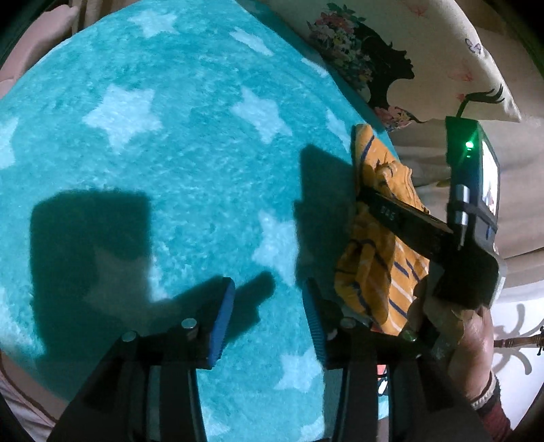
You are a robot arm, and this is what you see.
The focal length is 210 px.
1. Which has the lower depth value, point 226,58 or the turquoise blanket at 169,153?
The turquoise blanket at 169,153
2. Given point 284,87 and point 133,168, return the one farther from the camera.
Point 284,87
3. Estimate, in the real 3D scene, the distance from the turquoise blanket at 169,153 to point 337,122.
18.7 cm
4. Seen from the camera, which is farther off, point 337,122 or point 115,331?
Point 337,122
